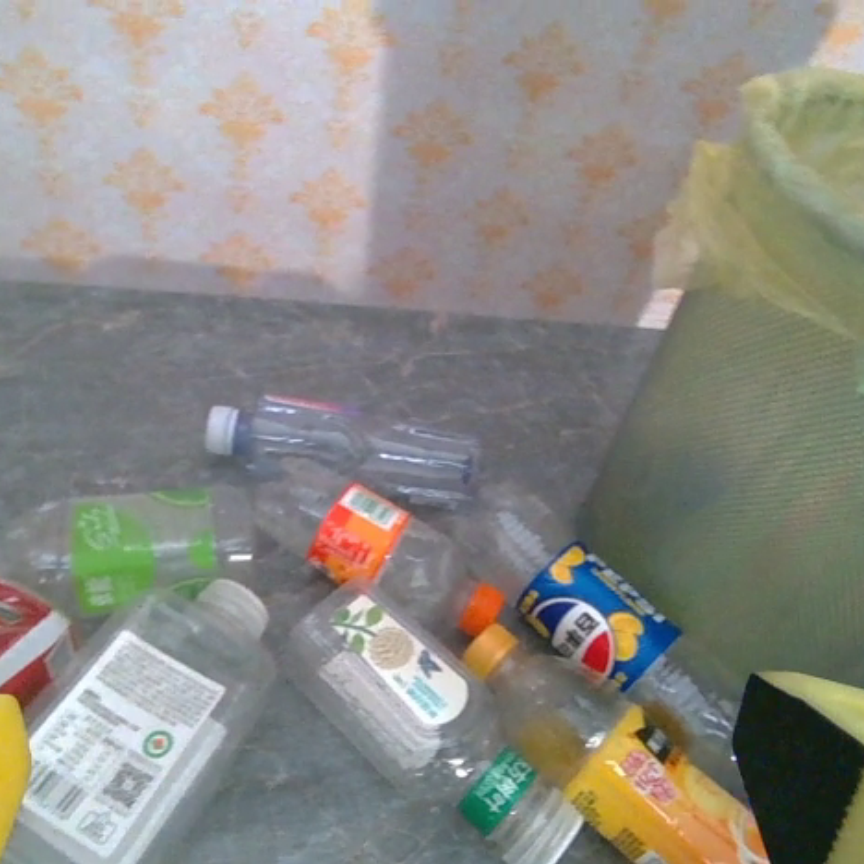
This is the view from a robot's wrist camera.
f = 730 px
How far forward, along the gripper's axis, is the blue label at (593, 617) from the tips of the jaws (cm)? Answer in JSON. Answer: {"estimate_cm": 25.1}
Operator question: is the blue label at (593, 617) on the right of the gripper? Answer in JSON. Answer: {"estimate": true}
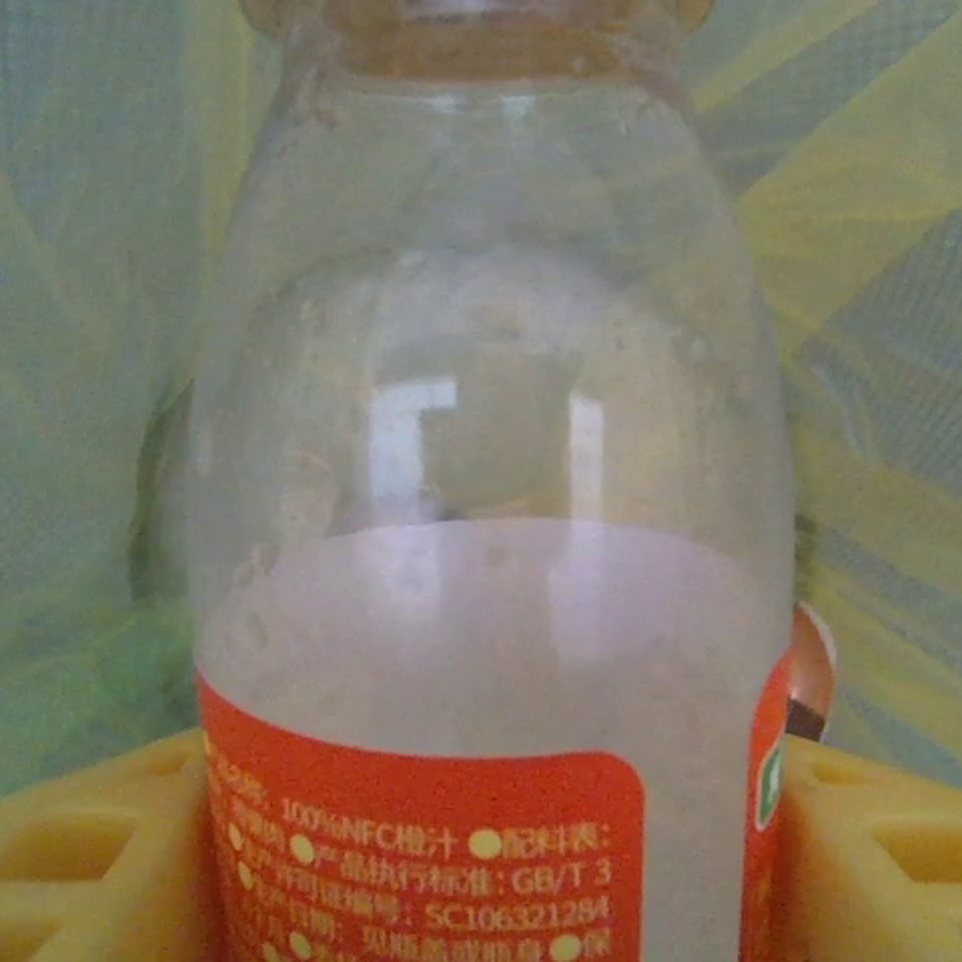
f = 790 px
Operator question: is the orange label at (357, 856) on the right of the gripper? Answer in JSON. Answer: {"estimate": false}
